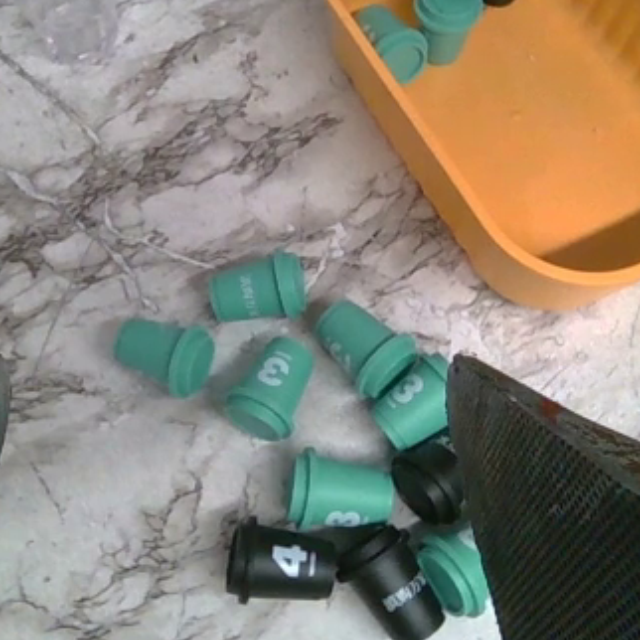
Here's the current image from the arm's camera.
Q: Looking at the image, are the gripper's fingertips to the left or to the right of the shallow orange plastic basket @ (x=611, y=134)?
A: left
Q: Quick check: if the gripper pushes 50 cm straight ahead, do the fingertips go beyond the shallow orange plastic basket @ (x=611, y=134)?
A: yes
